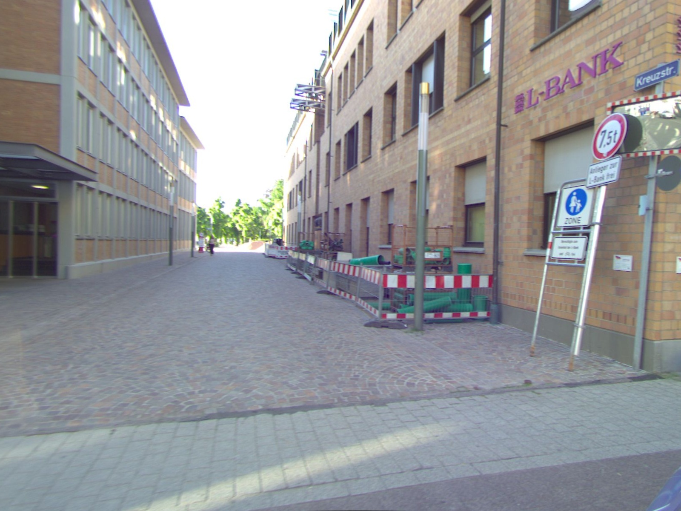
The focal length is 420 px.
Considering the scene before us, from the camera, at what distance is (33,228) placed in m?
18.7

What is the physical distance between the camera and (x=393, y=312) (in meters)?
8.23

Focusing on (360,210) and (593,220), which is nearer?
(593,220)

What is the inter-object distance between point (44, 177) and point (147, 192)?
12.3 m

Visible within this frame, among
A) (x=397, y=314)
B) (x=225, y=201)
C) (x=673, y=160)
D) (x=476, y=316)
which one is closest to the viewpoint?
(x=673, y=160)

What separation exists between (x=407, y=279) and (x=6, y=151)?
33.4ft

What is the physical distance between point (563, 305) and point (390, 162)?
32.4 feet

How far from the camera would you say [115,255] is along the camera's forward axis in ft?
68.2

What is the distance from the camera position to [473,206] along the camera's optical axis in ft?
35.8

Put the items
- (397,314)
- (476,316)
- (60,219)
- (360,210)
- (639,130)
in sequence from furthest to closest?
(360,210)
(60,219)
(476,316)
(397,314)
(639,130)

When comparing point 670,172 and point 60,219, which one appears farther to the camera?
point 60,219

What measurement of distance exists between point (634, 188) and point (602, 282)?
54.8 inches

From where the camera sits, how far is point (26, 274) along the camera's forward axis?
50.1ft

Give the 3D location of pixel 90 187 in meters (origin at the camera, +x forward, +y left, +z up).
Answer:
(17.68, 10.12, 2.66)

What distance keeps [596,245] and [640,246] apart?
0.70 meters

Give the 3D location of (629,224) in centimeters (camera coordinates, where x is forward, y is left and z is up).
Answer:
(562, -398, 41)

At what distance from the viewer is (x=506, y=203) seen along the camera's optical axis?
8587 mm

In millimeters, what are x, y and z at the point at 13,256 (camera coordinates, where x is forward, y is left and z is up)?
(17242, 12812, -39)

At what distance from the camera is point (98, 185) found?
17.9 meters

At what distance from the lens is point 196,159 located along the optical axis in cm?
5458

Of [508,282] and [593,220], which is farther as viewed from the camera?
[508,282]

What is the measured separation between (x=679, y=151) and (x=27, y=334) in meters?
9.79

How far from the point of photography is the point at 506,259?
8.60 metres
